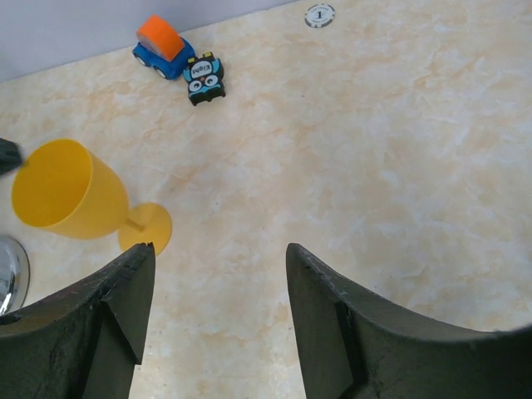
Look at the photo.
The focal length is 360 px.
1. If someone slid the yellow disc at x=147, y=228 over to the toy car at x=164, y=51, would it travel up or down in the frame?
up
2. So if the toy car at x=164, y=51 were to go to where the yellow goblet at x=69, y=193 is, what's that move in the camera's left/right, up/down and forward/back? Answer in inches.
left: 3, then down: 8, then back: 5
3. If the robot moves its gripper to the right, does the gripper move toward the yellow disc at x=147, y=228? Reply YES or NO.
NO
